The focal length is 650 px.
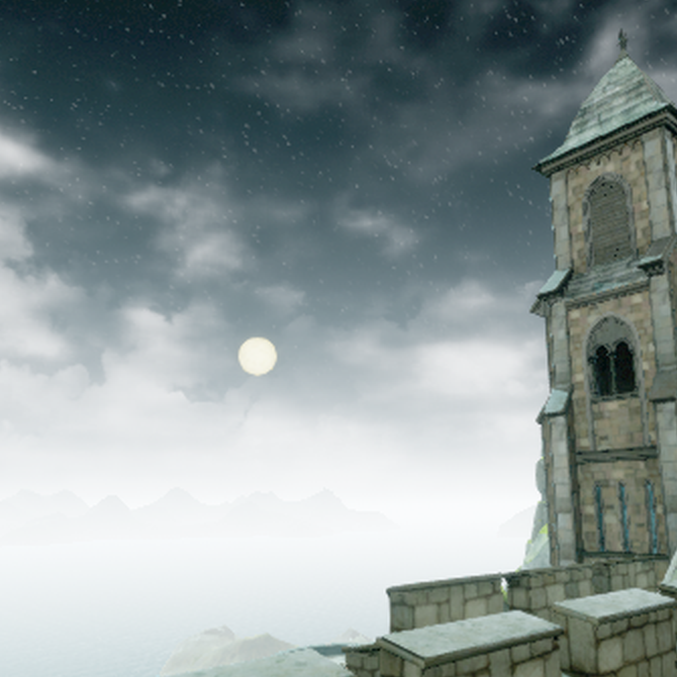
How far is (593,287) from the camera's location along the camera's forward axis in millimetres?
24618

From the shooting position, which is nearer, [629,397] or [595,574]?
[595,574]

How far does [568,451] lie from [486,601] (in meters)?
13.8

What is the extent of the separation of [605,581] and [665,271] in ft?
41.6

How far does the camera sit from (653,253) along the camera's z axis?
22.7m

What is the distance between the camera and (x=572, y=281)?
2592cm

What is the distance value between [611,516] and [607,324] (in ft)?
23.4

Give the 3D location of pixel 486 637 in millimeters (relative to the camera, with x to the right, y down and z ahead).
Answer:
(1500, 3023, 6219)

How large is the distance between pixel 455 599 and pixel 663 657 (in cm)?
346

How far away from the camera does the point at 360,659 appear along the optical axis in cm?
949

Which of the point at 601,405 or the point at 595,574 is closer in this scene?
the point at 595,574

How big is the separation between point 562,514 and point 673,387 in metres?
6.18

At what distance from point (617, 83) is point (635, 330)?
458 inches

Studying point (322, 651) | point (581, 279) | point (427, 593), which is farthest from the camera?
point (322, 651)

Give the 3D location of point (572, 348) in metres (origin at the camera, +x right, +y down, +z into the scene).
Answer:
(9.26, 0.48, 24.86)

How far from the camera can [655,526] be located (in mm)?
21116

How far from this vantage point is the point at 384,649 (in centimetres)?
589

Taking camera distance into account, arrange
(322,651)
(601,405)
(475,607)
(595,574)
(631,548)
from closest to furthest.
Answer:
(475,607)
(595,574)
(631,548)
(601,405)
(322,651)

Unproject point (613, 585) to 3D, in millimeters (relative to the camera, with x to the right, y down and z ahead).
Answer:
(6249, 5607, 13915)

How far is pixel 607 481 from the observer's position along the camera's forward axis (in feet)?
74.6

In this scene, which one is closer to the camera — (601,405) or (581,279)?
(601,405)

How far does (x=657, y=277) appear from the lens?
2268 centimetres

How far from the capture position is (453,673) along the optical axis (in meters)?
5.72
